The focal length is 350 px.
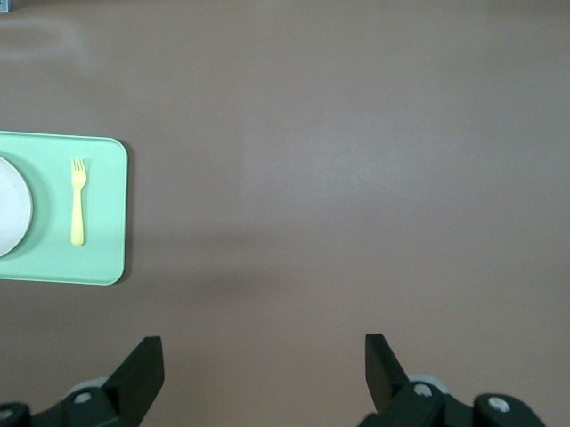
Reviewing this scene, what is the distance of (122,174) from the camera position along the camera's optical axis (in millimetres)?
615

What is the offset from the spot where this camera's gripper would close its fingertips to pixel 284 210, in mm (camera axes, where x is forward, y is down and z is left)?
(458, -68, -6)

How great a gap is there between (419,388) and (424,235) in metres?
0.559

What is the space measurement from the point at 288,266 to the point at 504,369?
17.72 inches

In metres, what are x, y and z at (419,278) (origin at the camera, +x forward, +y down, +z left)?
(0.628, 0.117, -0.241)

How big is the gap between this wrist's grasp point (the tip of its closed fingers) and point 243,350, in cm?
51.6

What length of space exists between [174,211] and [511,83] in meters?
0.644

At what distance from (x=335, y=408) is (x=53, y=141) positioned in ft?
2.335

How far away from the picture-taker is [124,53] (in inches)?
23.78

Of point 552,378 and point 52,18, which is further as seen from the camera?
point 552,378

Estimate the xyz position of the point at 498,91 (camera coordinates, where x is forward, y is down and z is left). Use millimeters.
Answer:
(605, -220, -374)

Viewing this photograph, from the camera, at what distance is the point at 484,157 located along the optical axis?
613mm

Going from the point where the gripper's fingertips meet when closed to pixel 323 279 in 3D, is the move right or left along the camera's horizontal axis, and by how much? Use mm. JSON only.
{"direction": "right", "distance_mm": 77}

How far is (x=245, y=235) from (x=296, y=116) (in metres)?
0.230

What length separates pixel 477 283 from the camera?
0.628 metres

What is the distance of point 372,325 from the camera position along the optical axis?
0.634 metres

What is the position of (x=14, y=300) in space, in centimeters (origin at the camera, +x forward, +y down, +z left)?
(63.4, 15.9, 50.6)

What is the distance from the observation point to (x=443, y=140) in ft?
2.007

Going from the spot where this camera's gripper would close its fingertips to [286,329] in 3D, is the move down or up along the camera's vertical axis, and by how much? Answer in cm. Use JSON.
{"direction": "down", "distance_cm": 15.2}

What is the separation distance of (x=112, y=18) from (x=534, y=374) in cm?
100.6

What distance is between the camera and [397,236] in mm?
623

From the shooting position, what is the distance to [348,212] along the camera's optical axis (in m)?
0.621

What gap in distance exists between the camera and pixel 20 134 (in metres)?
0.611
